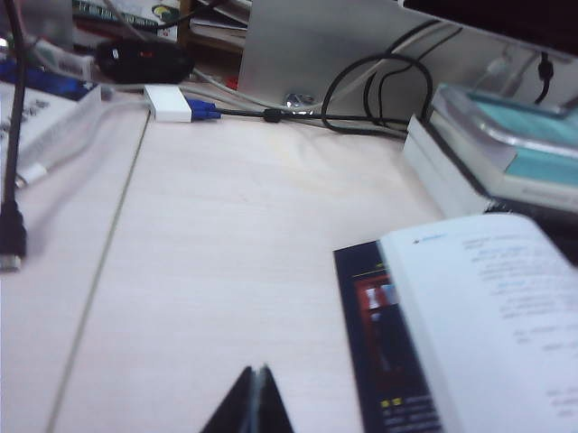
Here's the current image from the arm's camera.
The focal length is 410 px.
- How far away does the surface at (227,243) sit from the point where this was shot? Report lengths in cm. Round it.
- Depth: 32 cm.
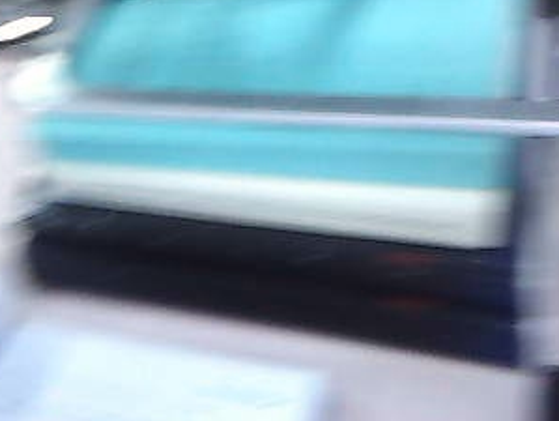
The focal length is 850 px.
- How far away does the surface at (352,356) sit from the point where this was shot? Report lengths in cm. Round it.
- Depth: 43 cm.
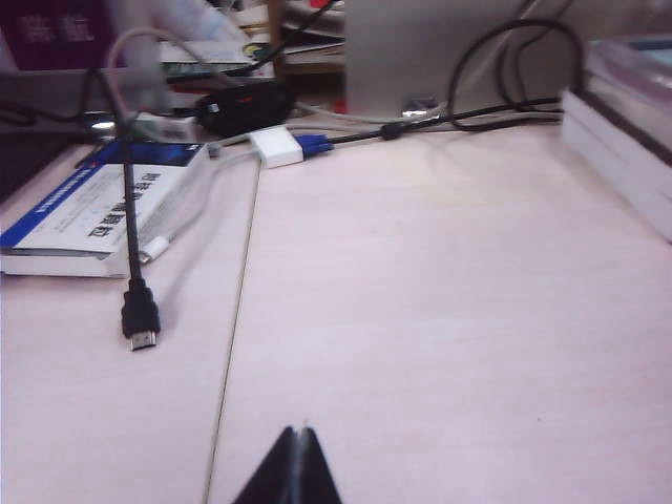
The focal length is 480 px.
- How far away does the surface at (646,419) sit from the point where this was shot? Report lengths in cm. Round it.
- Depth: 24 cm.
